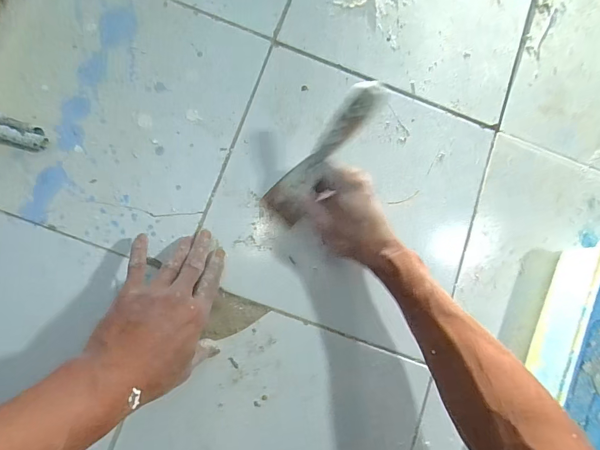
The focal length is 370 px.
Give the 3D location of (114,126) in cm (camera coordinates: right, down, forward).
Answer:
(-20.9, -11.1, 40.5)

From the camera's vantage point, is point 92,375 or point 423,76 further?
point 423,76

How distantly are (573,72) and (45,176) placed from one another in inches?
26.26

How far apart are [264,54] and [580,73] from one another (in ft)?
1.383

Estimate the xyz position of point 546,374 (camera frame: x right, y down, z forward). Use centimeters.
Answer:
(25.8, 15.6, 39.6)

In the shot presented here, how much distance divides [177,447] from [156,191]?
10.65 inches

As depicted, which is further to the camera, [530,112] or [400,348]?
[530,112]

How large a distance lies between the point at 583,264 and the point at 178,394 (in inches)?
17.91

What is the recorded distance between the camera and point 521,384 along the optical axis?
29.4cm

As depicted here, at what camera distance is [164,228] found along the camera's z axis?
39.9cm

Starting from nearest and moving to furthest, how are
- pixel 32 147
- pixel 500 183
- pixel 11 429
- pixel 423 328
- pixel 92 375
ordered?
pixel 11 429
pixel 92 375
pixel 423 328
pixel 32 147
pixel 500 183

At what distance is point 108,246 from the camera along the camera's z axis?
0.388 m

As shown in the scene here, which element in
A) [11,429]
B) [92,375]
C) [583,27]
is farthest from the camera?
[583,27]

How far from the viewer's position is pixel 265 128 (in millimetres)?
433

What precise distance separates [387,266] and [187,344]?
7.44 inches

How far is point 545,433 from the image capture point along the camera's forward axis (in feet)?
0.895

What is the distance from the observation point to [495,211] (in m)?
0.462

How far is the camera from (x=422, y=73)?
0.470m

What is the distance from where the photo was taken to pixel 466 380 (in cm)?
30.5

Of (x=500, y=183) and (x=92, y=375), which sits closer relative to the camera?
(x=92, y=375)

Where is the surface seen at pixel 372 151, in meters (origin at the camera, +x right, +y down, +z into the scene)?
(0.088, -0.089, 0.450)

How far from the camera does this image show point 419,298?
12.95 inches

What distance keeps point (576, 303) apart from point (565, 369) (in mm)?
70
